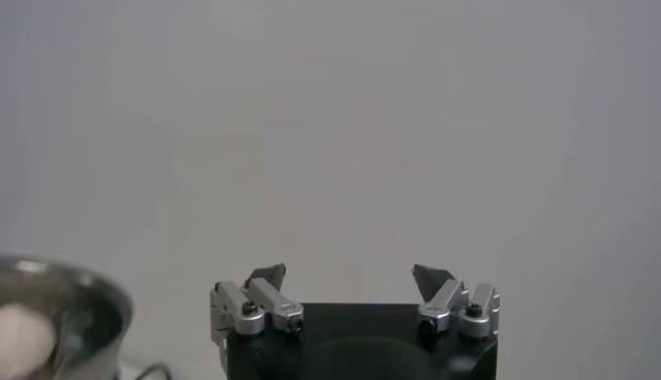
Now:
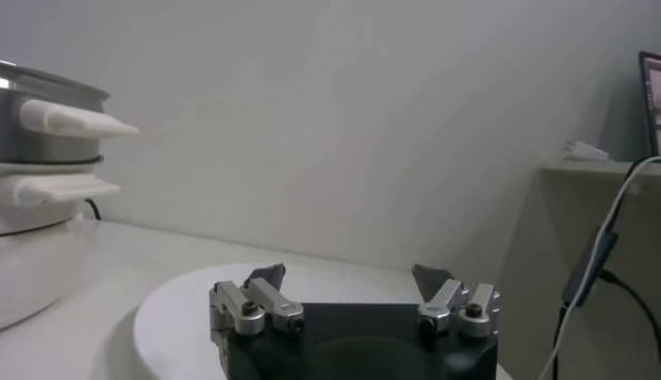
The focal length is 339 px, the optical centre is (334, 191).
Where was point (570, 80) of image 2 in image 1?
out of view
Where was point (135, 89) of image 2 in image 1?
[221, 239]
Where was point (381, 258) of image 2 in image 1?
out of view
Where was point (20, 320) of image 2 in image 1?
out of view
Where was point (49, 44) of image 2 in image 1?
[154, 192]
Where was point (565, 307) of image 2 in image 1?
out of view
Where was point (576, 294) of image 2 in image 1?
out of view
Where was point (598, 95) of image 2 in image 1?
out of view
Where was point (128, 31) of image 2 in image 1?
[220, 177]
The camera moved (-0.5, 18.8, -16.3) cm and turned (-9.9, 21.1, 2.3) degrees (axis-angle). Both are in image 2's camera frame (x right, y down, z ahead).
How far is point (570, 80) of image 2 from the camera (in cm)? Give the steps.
Same point in image 1: out of view, so can't triangulate
Depth by eye ~ 72.7 cm
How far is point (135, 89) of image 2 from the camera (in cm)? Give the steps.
Same point in image 1: (221, 239)
Lens distortion: small
Without the rotation = (221, 239) rotated by (9.9, -21.1, -2.3) degrees = (58, 192)
Parallax in y = 192 - 89 = 103 px
Pixels from centre = 192 - 191 = 1 px
Depth = (focal length * move down - pixels from centre * move ahead) / parallax = (339 * 18.8 - 1 * (-16.3)) / 103 = (6373.2 - (-16.3)) / 103 = 6389.5 / 103 = 62.0 cm
